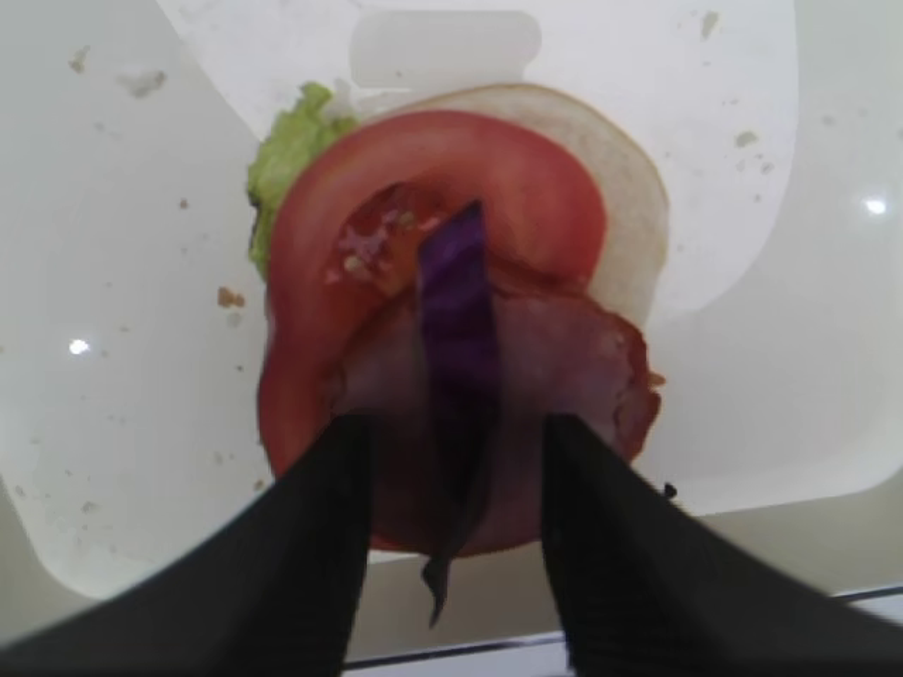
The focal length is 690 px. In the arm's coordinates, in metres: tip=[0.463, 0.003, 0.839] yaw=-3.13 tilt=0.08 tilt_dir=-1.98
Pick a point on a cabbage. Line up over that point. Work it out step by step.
Cabbage: pixel (455, 354)
Where the gripper would land: (457, 449)
Error right in the image ~ -0.001 m
Error up in the image ~ 0.019 m
Image right, in the arm's axes = (cos(yaw), sin(yaw)) = (cos(-3.13), sin(-3.13)) = (-1.000, -0.012)
Image up, in the arm's axes = (-sin(yaw), cos(yaw)) = (0.012, -1.000)
Move = error right * image right + error up * image up = -0.001 * (-1.000, -0.012) + 0.019 * (0.012, -1.000) = (0.001, -0.019) m
Target = tip + move = (0.463, 0.003) + (0.001, -0.019) = (0.464, -0.016) m
Length of the move = sqrt(0.001**2 + (-0.019)**2) = 0.019 m
Lined up to begin with (within 0.02 m)? 0.019 < 0.02, so yes
